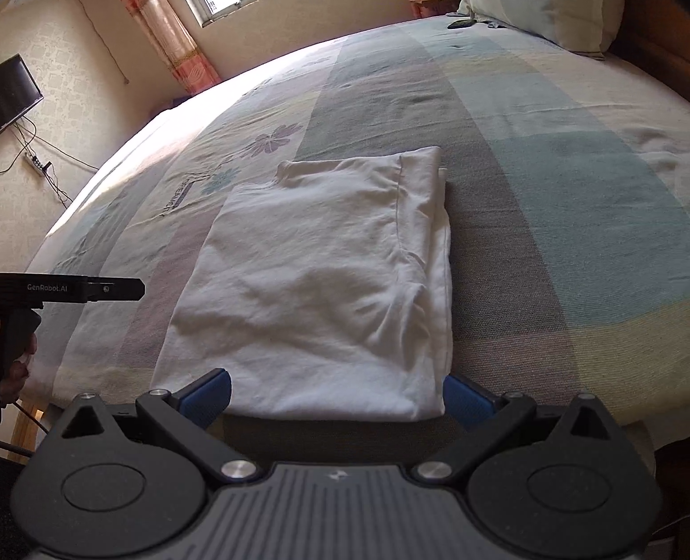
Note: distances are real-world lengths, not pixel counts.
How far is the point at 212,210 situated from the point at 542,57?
26.46 inches

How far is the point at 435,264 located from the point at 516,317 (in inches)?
2.57

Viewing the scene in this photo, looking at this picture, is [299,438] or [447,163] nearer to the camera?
[299,438]

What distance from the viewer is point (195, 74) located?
81.89 inches

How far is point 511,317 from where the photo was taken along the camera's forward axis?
0.624 feet

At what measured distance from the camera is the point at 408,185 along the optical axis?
27.2 cm

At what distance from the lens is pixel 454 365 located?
185 millimetres

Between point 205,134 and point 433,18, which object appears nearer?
point 205,134

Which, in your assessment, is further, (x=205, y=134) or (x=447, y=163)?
(x=205, y=134)

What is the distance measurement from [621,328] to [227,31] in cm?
294.7

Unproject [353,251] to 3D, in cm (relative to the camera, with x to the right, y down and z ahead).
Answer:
(0.6, -2.1, 24.4)

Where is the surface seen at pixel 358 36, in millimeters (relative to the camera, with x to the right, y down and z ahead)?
(64, -1046, 1136)

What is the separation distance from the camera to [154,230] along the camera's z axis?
0.45 meters

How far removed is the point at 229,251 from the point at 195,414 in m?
0.22

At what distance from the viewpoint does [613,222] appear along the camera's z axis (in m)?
0.20

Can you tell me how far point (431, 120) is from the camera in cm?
38.0

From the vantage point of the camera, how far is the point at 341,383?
7.44 inches

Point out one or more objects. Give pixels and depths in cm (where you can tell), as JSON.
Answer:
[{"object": "white garment", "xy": [322, 276], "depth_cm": 23.6}, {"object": "screen", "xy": [12, 93]}]
